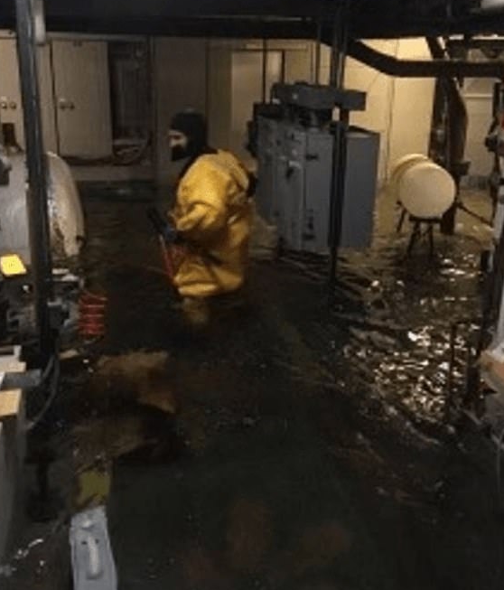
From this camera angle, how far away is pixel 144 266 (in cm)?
528

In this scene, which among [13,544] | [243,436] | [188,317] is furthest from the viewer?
[188,317]

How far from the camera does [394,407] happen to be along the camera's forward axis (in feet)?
10.8

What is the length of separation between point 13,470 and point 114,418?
2.70ft

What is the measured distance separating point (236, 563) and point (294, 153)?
3.09m

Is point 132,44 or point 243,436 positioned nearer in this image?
point 243,436

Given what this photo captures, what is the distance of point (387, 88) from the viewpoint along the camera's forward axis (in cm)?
841

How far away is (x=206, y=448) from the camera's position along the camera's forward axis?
2951 millimetres

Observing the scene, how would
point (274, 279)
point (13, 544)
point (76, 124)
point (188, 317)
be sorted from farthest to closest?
point (76, 124) → point (274, 279) → point (188, 317) → point (13, 544)

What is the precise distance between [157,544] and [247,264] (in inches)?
125

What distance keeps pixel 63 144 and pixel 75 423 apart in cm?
532

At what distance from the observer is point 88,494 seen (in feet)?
8.57

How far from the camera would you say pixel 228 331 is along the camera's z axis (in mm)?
4171

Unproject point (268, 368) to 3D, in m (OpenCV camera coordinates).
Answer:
(0.10, 0.42, 3.73)

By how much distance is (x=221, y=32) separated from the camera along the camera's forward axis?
16.4ft

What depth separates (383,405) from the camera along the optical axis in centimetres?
333

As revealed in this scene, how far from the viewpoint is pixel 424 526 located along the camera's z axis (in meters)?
2.47

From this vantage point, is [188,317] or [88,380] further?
[188,317]

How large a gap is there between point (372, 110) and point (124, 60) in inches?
126

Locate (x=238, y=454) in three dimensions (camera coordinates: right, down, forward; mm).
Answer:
(-63, 716, 2912)

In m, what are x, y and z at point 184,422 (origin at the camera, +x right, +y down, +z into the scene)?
(-0.33, 0.62, 3.16)

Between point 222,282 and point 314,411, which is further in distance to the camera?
point 222,282

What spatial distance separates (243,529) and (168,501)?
13.4 inches
